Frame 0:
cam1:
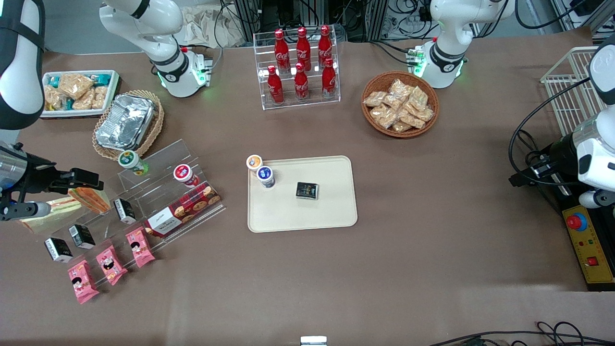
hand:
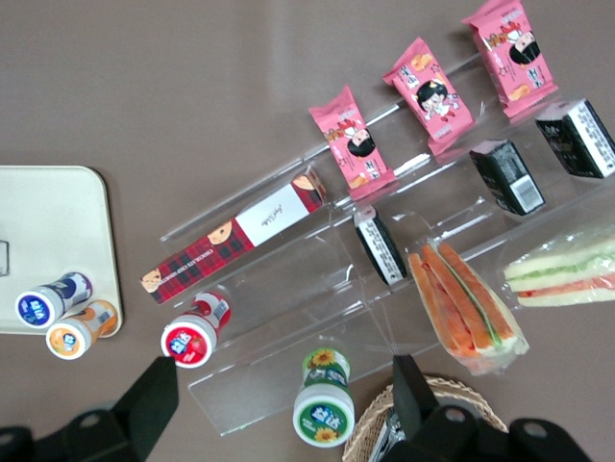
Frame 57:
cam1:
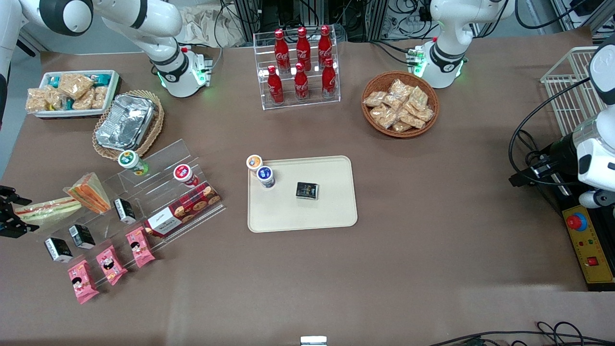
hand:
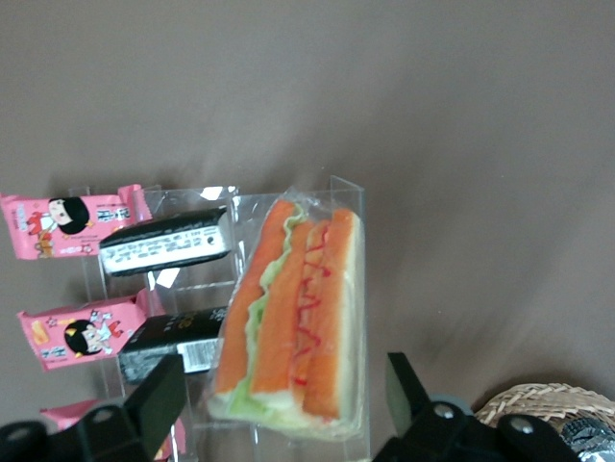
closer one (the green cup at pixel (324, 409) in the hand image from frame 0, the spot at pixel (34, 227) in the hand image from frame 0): The green cup at pixel (324, 409) in the hand image from frame 0
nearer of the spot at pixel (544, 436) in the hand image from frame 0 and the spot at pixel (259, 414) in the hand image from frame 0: The spot at pixel (544, 436) in the hand image from frame 0
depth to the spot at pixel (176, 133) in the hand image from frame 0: 50.6 cm
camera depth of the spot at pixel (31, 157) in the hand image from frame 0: 53.0 cm
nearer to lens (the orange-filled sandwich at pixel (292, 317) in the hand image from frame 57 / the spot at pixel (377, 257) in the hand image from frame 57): The orange-filled sandwich at pixel (292, 317) in the hand image from frame 57
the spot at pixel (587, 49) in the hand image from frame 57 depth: 34.1 cm
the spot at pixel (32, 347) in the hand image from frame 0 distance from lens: 60.8 cm
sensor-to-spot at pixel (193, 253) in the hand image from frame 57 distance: 22.4 cm
